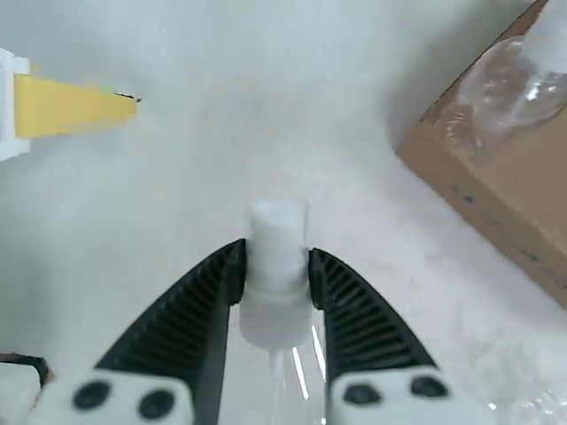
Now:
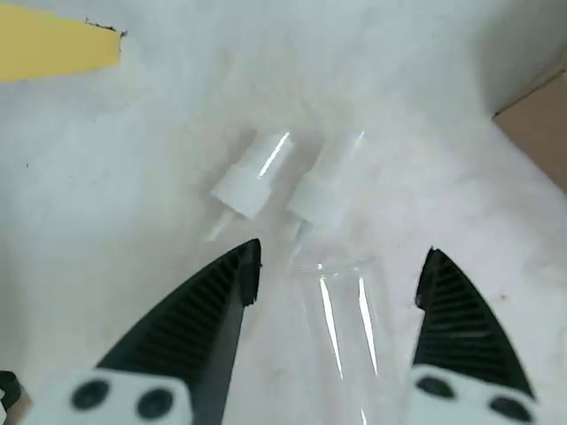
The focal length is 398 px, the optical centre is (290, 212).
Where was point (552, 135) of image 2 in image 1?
[429, 166]
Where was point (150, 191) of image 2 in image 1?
[155, 212]
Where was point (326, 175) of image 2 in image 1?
[283, 198]
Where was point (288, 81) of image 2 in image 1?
[255, 133]
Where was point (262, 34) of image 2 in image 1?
[236, 100]
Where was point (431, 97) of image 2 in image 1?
[355, 142]
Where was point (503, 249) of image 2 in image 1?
[409, 246]
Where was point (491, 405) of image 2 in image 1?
on the gripper
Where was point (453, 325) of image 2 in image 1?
on the gripper
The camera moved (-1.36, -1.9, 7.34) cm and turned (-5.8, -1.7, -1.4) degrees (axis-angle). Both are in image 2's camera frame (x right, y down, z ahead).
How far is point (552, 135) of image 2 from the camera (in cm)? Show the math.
Same point in image 1: (429, 166)
Lens distortion: small
Corrected for the turn = (429, 166) rotated by (5.8, 1.7, 1.4) degrees = (446, 127)
Shift in x = 446 − 552 = -106 px
Pixels from centre = 446 − 290 = 156 px
Depth = (focal length × move right − pixels from centre × move ahead) ÷ shift = (398 × (-1.36) − 156 × 7.34) ÷ (-106) = (-541.28 − 1145.04) ÷ (-106) = -1686.32 ÷ (-106) = 15.9 cm
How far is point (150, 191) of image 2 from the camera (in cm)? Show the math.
Same point in image 1: (155, 212)
Lens distortion: small
Corrected for the turn = (155, 212) rotated by (5.8, 1.7, 1.4) degrees = (168, 169)
Shift in y = 169 − 191 = -22 px
Pixels from centre = 169 − 212 = -43 px
Depth = (focal length × move down − pixels from centre × move ahead) ÷ shift = (398 × (-1.9) − (-43) × 7.34) ÷ (-22) = (-756.2 − (-315.62)) ÷ (-22) = -440.58 ÷ (-22) = 20.0 cm
